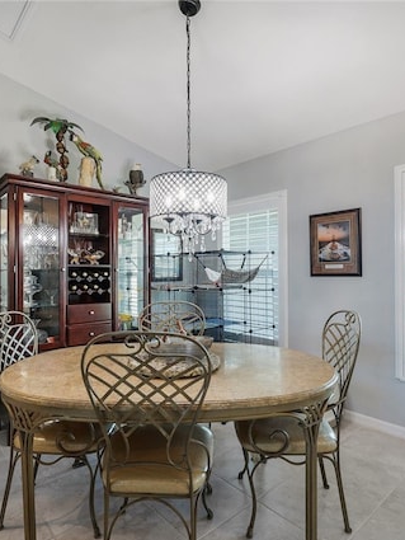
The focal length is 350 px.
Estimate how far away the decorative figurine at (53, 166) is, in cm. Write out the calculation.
Edge pixels: (45, 152), (59, 178)
True size ~ 23.9 cm
Apparent size = sqrt((59 - 45)**2 + (178 - 152)**2) = 30 px
Depth = focal length * true size / apparent size = 350 * 23.9 / 30 = 278.8 cm
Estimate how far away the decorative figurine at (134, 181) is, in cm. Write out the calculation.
Edge pixels: (140, 165), (129, 192)
True size ~ 28.4 cm
Apparent size = sqrt((140 - 129)**2 + (192 - 165)**2) = 29 px
Depth = focal length * true size / apparent size = 350 * 28.4 / 29 = 342.8 cm
